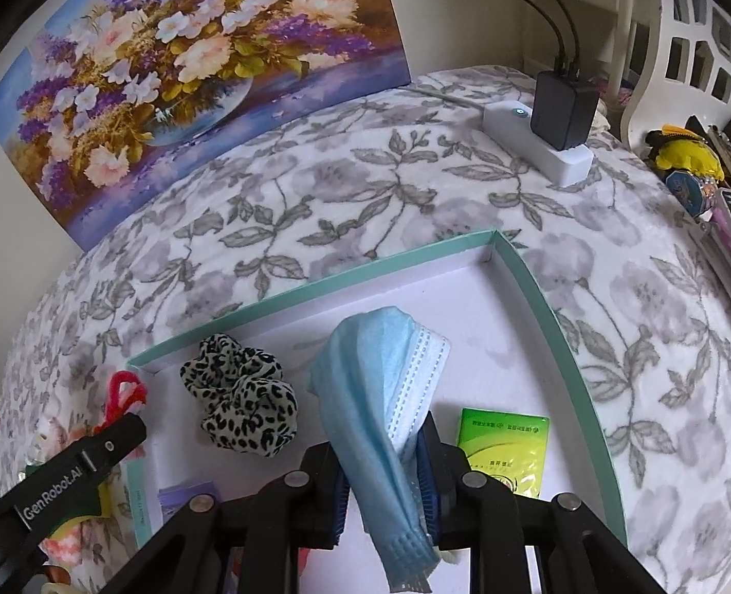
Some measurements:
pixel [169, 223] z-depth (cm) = 32.8
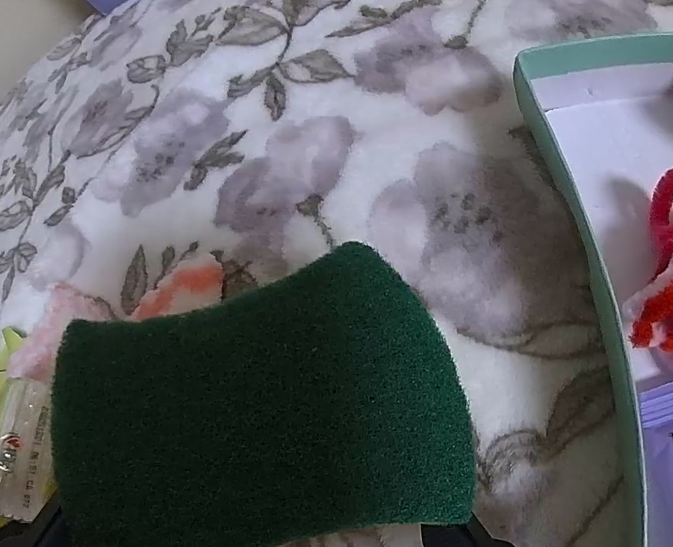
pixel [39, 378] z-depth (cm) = 18.1
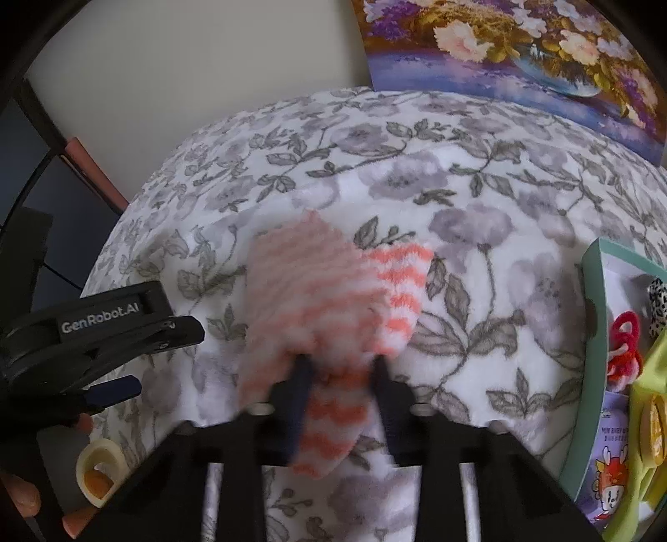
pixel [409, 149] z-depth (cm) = 22.7
